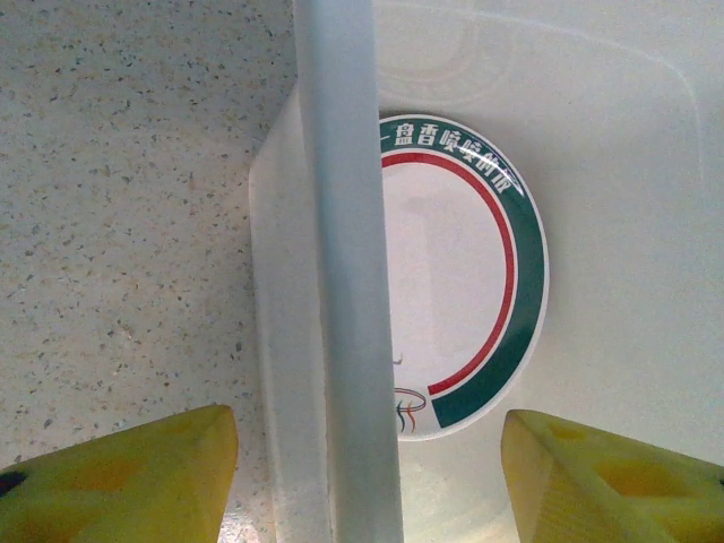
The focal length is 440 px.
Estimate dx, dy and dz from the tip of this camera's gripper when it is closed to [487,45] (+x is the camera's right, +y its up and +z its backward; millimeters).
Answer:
(52, 130, -93)

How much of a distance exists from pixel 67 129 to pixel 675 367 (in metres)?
0.334

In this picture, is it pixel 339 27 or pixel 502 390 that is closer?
pixel 339 27

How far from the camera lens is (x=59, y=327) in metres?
0.211

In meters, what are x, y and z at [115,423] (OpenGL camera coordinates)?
(-0.124, -0.077, -0.221)

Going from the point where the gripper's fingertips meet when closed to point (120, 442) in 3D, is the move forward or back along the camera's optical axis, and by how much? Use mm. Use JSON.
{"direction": "back", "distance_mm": 20}

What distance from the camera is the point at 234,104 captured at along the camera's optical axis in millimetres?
246

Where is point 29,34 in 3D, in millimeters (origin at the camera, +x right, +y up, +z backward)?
(-156, 111, -206)

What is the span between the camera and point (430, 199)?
252 mm

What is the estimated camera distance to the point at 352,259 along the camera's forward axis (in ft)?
0.266

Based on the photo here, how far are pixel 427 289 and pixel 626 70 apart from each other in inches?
5.65

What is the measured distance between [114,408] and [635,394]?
0.285 meters

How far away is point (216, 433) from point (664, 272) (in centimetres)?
24.3

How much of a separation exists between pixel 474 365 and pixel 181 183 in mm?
197

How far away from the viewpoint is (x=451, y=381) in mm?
259

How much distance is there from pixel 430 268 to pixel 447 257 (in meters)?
0.013

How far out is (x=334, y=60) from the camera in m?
0.080

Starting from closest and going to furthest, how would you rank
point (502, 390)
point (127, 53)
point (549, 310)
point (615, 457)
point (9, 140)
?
point (615, 457), point (9, 140), point (127, 53), point (502, 390), point (549, 310)

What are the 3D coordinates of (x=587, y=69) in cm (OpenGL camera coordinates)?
(10.6, 9.5, -20.5)

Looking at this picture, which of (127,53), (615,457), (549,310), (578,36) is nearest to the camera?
(615,457)

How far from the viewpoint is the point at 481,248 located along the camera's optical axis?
0.265 metres

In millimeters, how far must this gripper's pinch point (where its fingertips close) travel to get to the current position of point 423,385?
164

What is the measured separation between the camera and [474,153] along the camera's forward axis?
256mm

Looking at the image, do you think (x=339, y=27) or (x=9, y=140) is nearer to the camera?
(x=339, y=27)

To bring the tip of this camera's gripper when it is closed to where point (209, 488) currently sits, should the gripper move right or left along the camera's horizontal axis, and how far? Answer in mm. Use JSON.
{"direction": "left", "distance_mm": 29}

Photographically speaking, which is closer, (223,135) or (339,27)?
(339,27)

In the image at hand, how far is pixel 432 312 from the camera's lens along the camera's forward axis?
254mm
